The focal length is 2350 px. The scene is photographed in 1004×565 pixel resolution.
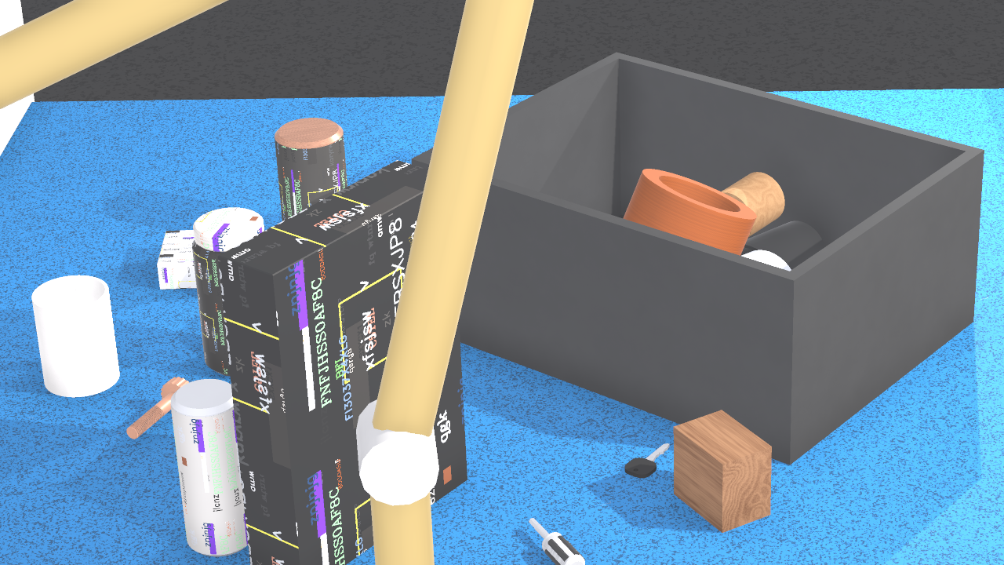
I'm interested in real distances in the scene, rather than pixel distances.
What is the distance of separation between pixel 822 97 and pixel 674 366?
0.710m

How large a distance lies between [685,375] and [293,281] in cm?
41.9

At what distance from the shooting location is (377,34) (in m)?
5.104

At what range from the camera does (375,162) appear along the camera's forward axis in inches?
97.36

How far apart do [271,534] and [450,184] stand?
0.379 meters

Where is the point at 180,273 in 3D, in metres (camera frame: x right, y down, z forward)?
(-0.305, -0.009, 2.225)

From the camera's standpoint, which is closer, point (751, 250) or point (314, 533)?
point (314, 533)

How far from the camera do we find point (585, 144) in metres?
2.250

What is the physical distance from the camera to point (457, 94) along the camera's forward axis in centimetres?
150.6

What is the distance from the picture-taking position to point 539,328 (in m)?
2.045

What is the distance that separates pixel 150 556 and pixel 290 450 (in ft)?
0.617

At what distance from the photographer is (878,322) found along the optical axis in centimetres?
196.9

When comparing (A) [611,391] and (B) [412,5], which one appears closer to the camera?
(A) [611,391]

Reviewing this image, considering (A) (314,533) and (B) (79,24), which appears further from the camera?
(A) (314,533)

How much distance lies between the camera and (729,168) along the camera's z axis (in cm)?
221.8

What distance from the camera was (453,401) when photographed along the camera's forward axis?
1868 mm

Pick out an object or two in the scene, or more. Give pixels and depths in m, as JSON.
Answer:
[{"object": "mug", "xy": [75, 336], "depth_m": 2.030}, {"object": "box", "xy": [323, 366], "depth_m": 1.724}]

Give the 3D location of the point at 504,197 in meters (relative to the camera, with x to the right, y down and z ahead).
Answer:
(0.002, -0.073, 2.010)
